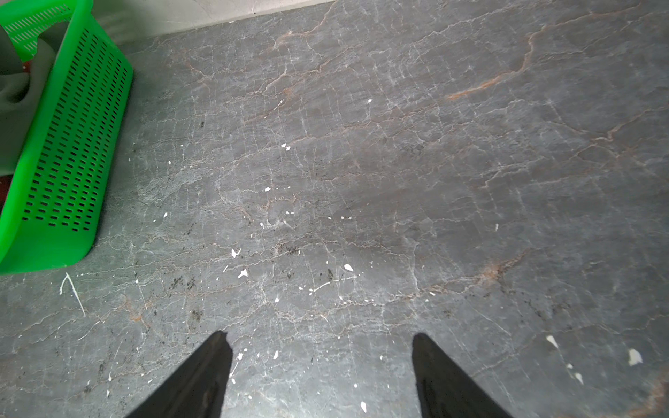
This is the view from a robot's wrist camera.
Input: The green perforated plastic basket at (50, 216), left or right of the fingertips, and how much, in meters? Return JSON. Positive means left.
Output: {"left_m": 0.295}
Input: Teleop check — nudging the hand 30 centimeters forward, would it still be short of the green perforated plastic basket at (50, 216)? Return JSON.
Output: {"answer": false}
